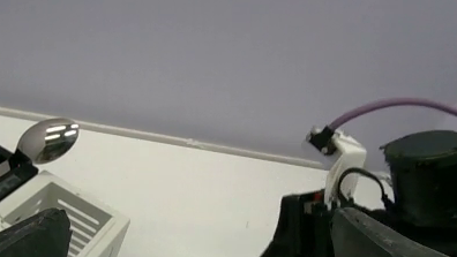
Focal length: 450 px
- Please report the left/right offset of the silver spoon @ (47, 138) from the gripper.
- left 0.168 meters
- I'd like the distance from the camera to the silver spoon @ (47, 138).
- 0.465 meters
